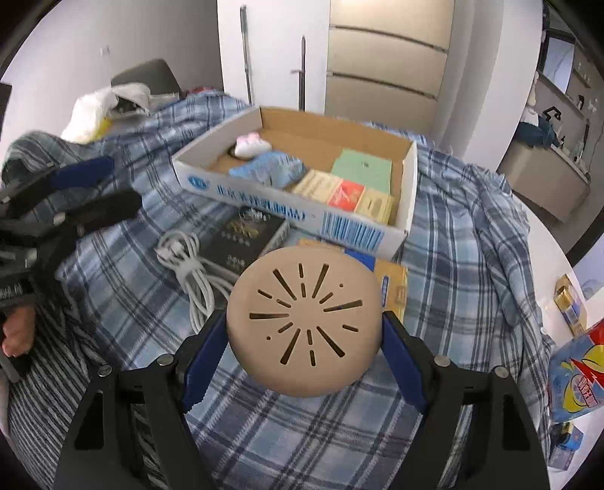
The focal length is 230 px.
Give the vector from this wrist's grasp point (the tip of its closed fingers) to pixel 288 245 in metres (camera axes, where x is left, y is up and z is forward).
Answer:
(0.012, 0.042, 0.067)

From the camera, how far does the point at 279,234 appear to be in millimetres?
181

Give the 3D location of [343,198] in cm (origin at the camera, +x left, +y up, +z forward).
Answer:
(-3.7, 4.7, 19.9)

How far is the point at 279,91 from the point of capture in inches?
54.57

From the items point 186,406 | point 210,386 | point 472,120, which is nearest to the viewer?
point 186,406

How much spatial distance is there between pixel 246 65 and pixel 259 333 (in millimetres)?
1843

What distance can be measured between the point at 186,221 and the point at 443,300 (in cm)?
25.0

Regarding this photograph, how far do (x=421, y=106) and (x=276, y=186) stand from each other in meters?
0.996

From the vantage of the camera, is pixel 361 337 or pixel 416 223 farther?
pixel 416 223

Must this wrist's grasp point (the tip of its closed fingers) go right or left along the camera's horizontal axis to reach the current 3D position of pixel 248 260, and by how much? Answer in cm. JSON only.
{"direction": "left", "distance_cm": 3.8}

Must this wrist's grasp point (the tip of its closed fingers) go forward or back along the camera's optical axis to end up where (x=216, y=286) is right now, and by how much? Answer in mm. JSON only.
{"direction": "forward", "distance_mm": 33}

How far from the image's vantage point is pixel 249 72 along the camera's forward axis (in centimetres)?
130.1

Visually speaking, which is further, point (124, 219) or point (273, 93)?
point (273, 93)

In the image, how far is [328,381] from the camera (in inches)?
3.61

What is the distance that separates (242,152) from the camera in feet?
0.836

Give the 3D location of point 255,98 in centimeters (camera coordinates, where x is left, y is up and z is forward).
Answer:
(35.0, 117.5, 148.1)

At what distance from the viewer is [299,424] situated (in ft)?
0.375

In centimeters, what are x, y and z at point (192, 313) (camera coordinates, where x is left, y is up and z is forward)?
(7.8, -4.4, 15.0)

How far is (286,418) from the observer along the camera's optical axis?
11.7 centimetres

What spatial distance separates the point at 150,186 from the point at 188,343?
10.06 inches

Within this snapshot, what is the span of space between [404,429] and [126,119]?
2.083 ft

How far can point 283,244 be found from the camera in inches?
7.70

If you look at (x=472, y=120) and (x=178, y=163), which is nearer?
(x=178, y=163)

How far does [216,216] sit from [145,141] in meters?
0.240

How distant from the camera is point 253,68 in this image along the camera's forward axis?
1.268 metres

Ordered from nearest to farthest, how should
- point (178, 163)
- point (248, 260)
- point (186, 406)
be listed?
point (186, 406) < point (248, 260) < point (178, 163)

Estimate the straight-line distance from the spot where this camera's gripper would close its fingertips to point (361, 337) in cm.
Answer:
4.0
